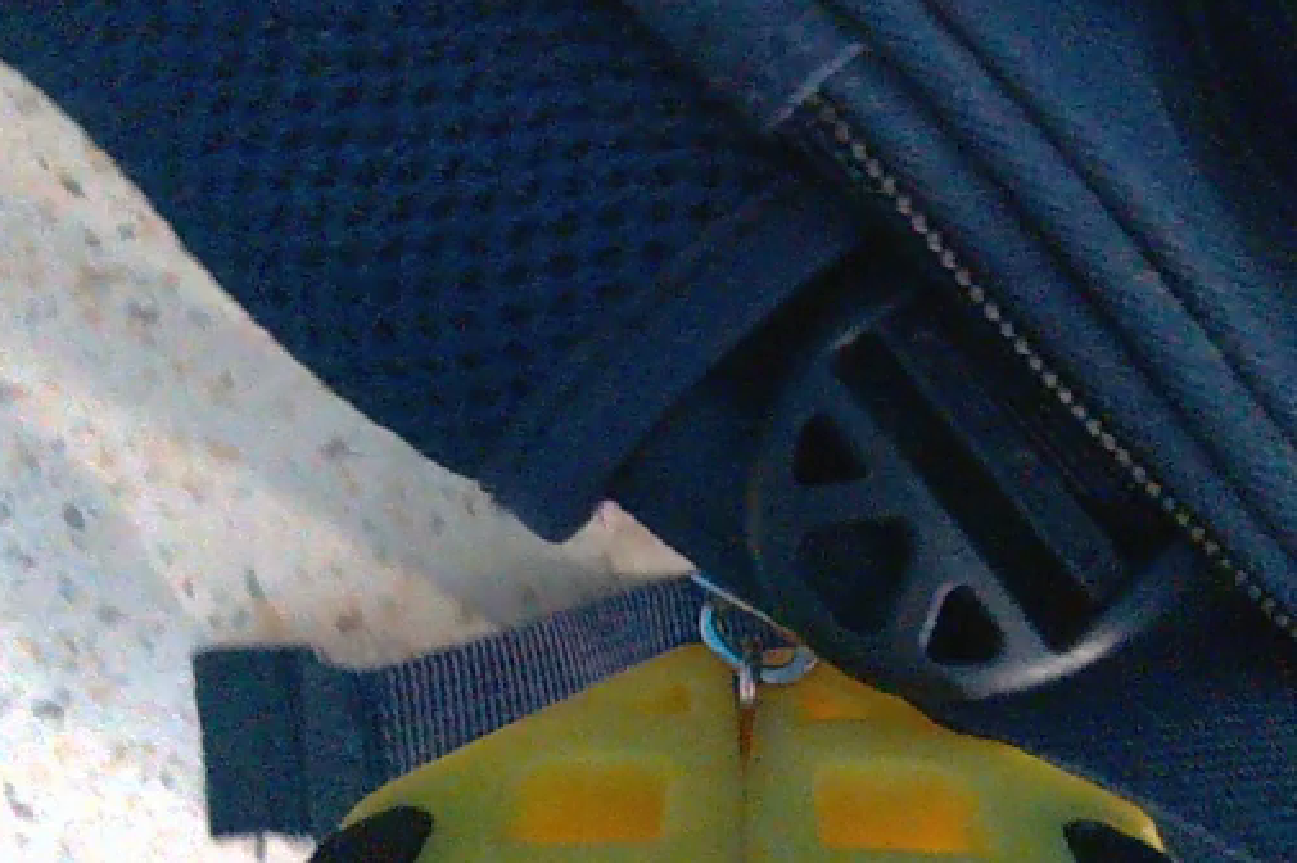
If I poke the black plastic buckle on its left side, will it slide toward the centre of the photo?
no

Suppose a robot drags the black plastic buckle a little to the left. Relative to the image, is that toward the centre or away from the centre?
toward the centre

